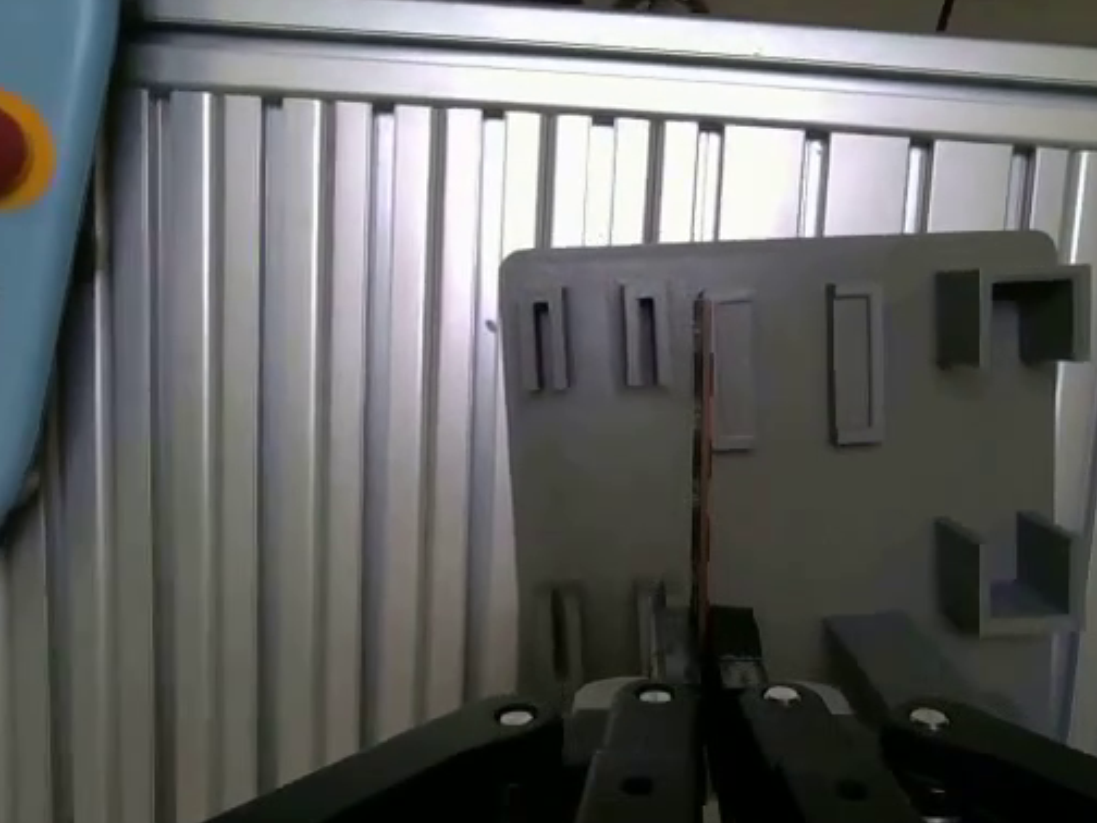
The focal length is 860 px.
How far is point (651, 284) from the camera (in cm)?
30.6
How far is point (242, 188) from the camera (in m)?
0.310
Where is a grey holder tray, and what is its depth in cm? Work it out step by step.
Position in the image: (884, 366)
Edge pixels: (512, 480), (1052, 480)
Size in pixels = 1052 - 512 = 540 px
Physical size ≈ 20.6 cm
Depth = focal length × physical size / size in pixels = 860 × 20.6 / 540 = 32.8 cm
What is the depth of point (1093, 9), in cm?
108.6
